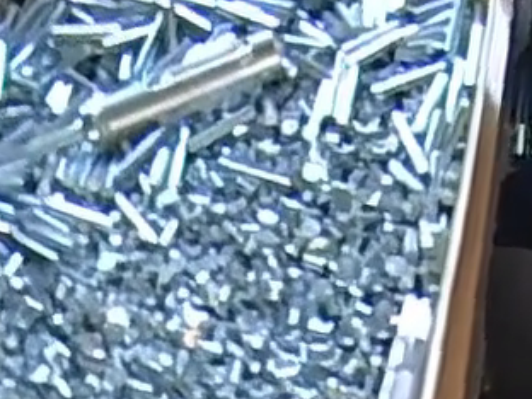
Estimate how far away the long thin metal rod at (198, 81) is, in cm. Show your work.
Endpoints: (89, 130), (281, 52)
Physical span ≈ 7.4 cm
Span in pixels = sqrt((281 - 89)^2 + (130 - 52)^2) = 207 px
Focal length ≈ 1060 px
Distance from the camera = focal length * physical span / span in pixels = 1060 * 7.4 / 207 = 37.9 cm
